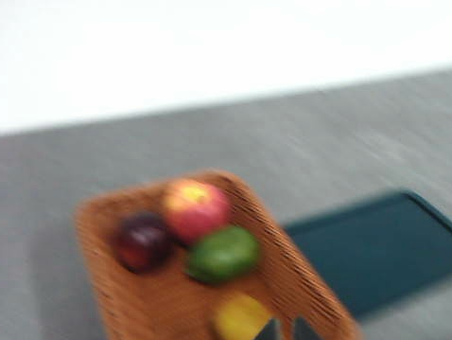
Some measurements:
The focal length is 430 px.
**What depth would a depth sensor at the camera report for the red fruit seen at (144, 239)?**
44.5 cm.

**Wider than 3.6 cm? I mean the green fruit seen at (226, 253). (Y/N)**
Y.

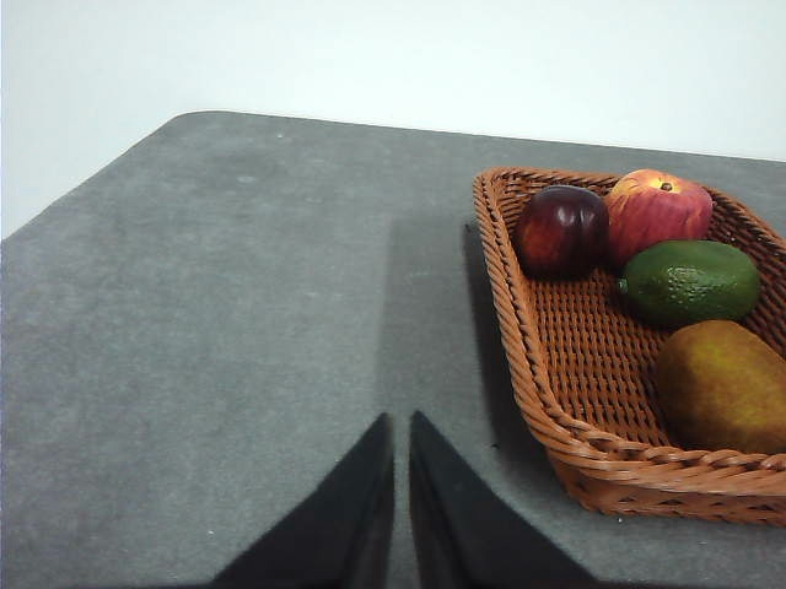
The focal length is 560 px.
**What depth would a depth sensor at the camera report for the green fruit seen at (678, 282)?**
32.6 cm.

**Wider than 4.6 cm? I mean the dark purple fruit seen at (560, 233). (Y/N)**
Y.

